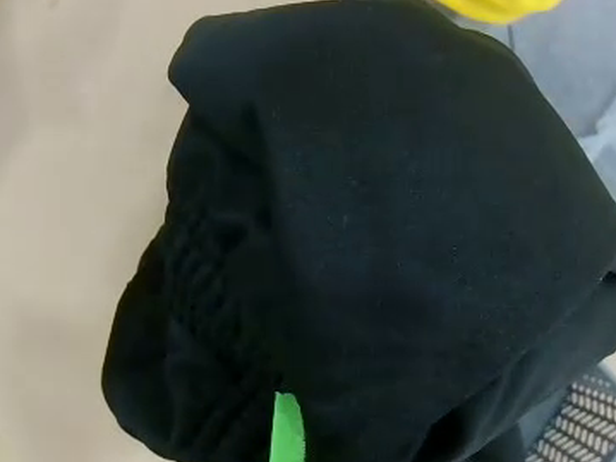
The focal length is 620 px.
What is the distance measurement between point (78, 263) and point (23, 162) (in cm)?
11.1

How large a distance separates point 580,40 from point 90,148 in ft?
4.95

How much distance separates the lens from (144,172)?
57.4 cm

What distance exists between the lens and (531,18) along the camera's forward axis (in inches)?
62.55

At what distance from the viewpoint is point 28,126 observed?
0.55m

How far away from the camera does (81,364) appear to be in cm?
57.0

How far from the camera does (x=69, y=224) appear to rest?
564 millimetres

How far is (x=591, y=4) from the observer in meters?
1.62

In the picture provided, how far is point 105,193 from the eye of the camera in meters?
0.57

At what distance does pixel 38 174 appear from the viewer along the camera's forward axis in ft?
1.83

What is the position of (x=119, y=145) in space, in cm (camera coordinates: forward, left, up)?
(56.9, 17.9, 8.2)

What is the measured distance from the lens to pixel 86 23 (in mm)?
559

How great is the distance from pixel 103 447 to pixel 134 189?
25.4 centimetres

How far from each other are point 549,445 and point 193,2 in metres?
0.60

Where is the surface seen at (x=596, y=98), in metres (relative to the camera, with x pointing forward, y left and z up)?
(1.623, -0.811, 0.389)

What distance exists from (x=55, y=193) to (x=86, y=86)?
0.341 ft

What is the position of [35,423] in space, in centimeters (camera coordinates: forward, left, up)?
(56.3, 27.6, -18.5)

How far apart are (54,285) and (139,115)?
179 millimetres
